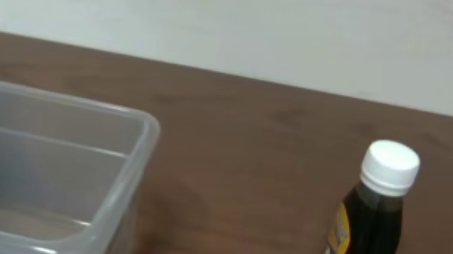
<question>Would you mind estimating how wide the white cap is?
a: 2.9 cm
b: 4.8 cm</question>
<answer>a: 2.9 cm</answer>
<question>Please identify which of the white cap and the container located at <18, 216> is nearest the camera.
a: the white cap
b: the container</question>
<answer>a: the white cap</answer>
